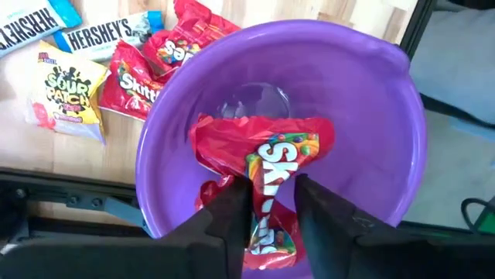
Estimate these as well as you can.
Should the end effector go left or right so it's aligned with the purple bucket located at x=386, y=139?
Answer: For the purple bucket located at x=386, y=139, it's right.
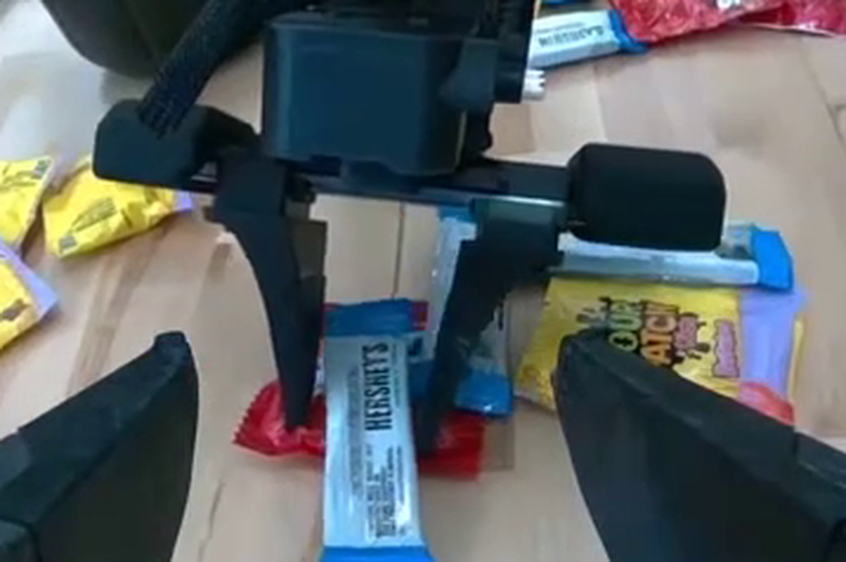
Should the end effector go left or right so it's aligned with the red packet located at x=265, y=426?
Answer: For the red packet located at x=265, y=426, it's left.
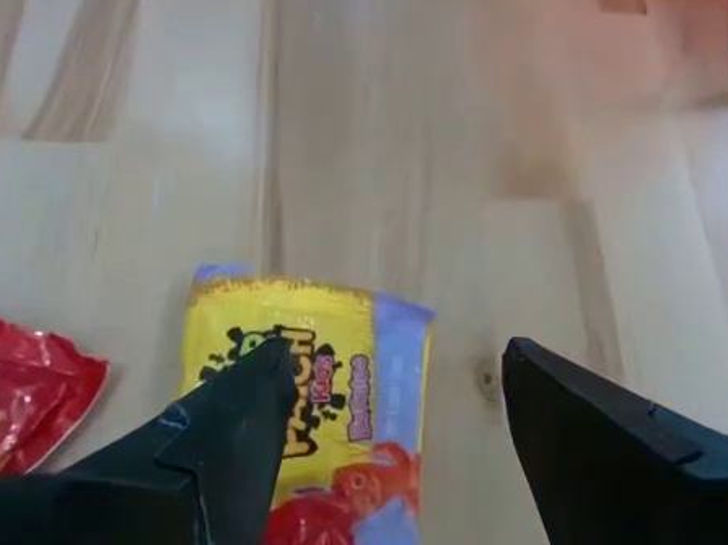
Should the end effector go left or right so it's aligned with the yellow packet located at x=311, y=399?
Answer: For the yellow packet located at x=311, y=399, it's left.
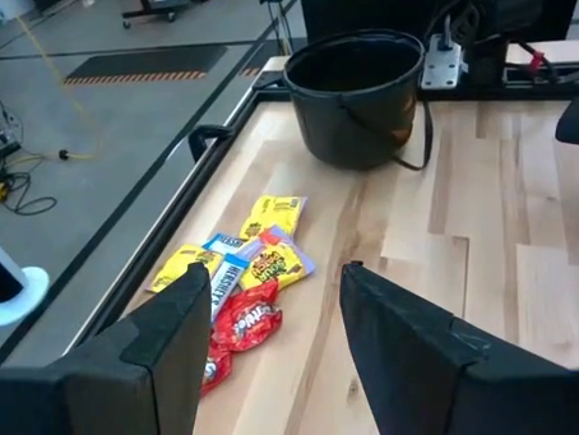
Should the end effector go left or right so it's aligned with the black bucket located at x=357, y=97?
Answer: For the black bucket located at x=357, y=97, it's right.
